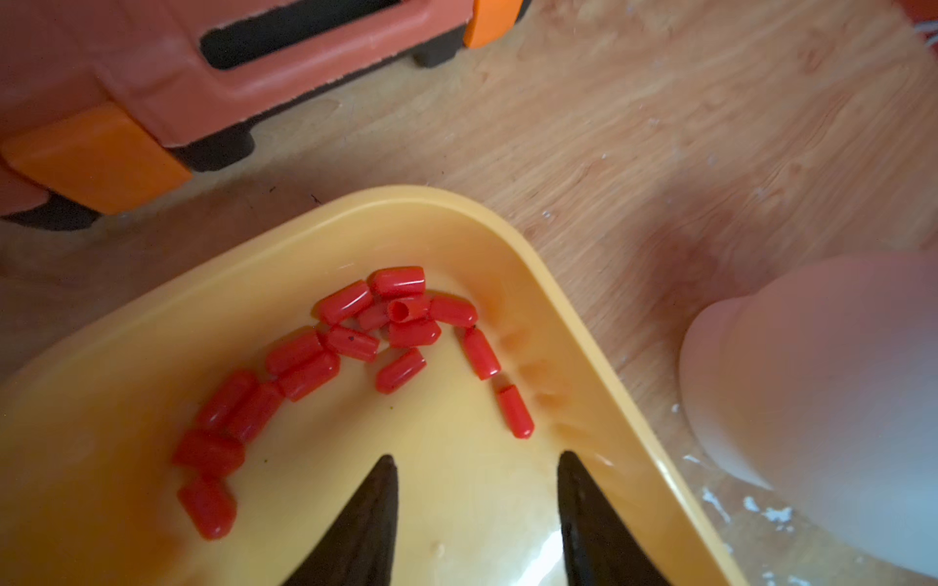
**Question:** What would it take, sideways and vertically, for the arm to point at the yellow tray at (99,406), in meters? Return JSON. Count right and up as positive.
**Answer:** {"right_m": -0.107, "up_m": 0.016}

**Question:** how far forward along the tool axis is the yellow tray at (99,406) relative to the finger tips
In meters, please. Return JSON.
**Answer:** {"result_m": 0.007}

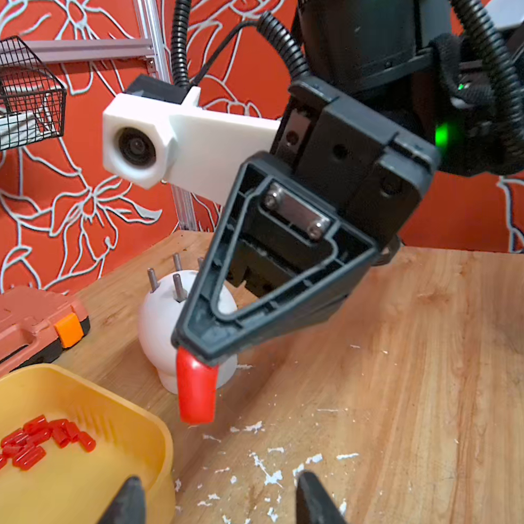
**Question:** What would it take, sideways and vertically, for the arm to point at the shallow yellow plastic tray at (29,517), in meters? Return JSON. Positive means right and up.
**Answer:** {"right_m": -0.164, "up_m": -0.223}

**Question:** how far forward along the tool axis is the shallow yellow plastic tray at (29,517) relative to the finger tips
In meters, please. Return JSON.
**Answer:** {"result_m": 0.134}

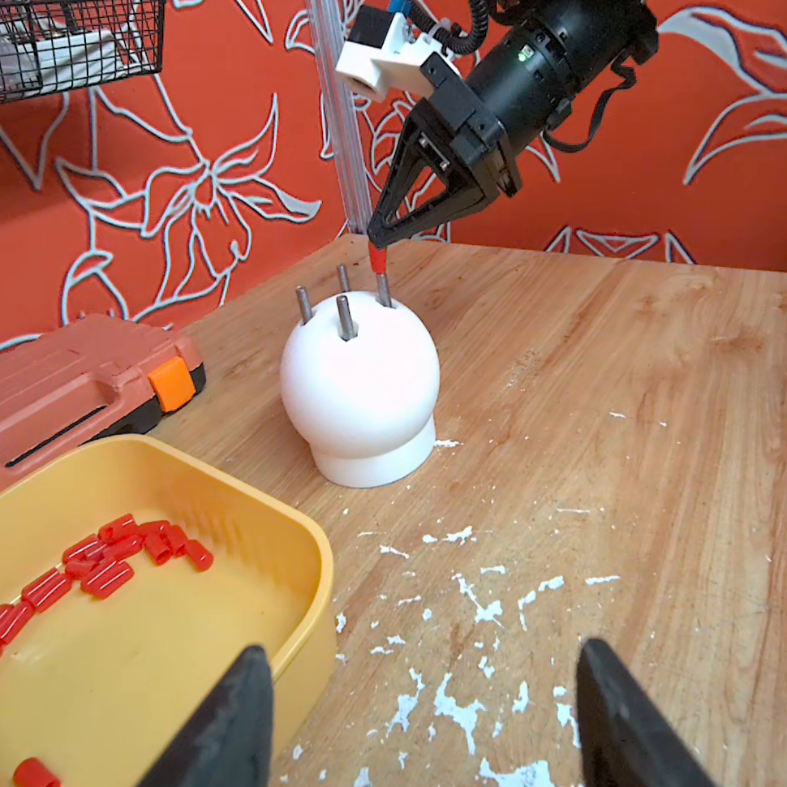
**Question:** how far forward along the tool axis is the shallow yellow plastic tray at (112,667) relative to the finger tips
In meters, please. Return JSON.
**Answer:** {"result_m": 0.139}

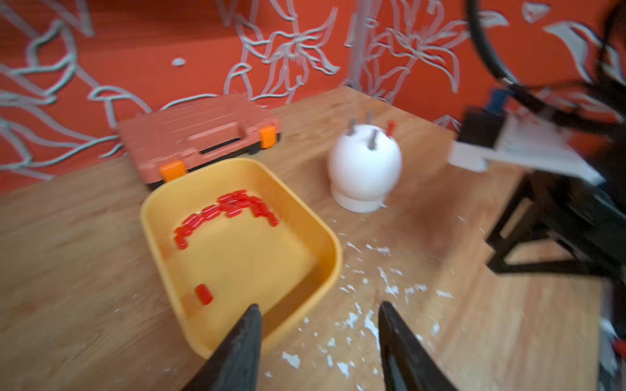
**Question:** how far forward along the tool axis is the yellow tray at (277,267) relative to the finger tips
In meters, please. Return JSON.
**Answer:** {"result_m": 0.156}

